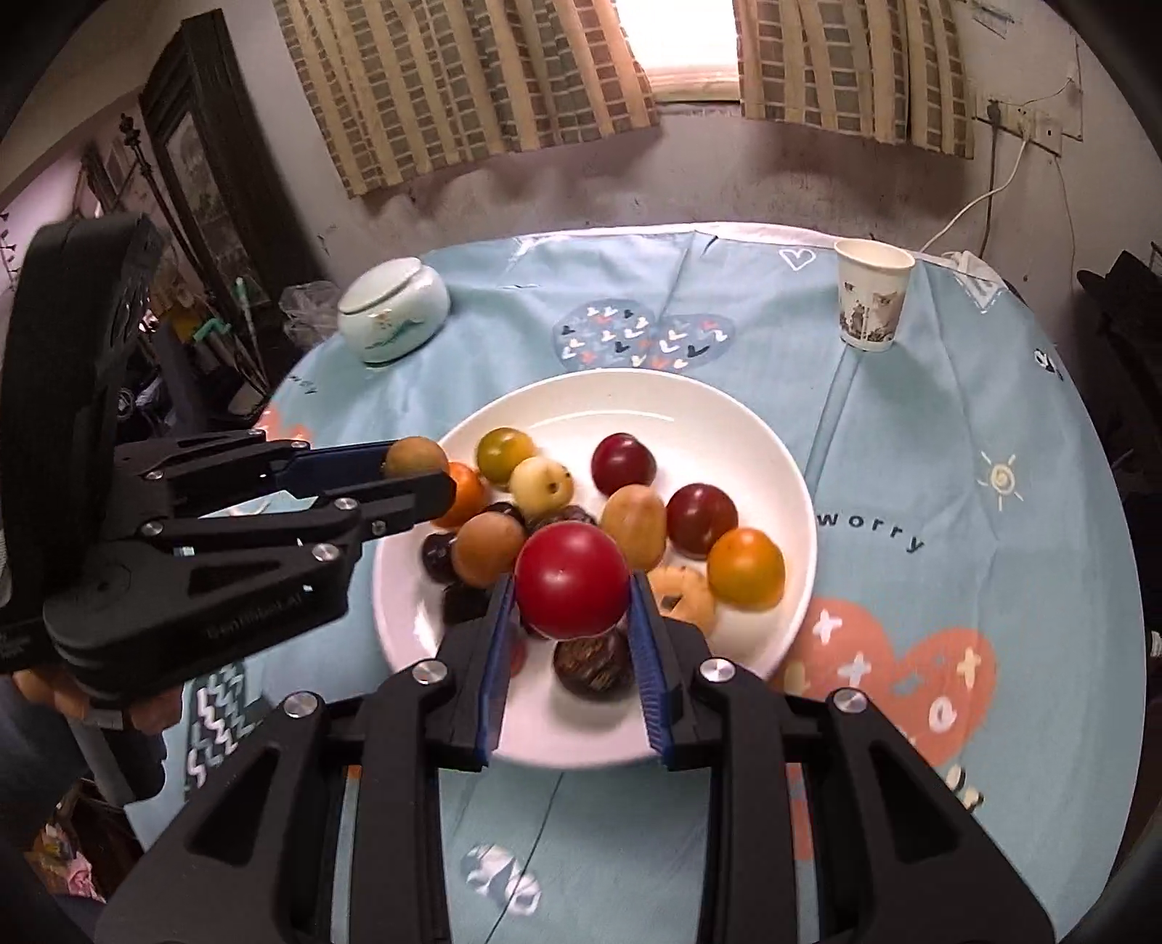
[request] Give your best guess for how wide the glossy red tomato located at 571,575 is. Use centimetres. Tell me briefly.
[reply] The glossy red tomato located at 571,575 measures 3.0 centimetres across.
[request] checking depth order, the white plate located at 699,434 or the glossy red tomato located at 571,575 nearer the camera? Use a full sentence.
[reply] Of the white plate located at 699,434 and the glossy red tomato located at 571,575, the shallower in depth is the glossy red tomato.
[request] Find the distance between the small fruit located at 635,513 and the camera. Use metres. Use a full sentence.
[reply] The z-distance from the camera to the small fruit located at 635,513 is 0.218 metres.
